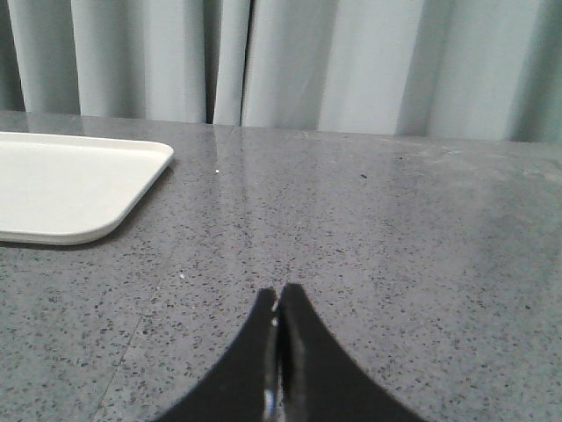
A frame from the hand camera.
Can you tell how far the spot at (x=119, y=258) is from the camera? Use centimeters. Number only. 30.1
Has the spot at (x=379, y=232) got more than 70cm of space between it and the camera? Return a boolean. false
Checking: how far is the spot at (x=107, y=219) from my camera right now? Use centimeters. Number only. 34.4
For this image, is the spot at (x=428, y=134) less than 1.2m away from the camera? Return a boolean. true
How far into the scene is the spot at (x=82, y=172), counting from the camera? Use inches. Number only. 17.0
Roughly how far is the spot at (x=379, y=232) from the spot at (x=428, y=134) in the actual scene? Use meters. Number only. 0.375
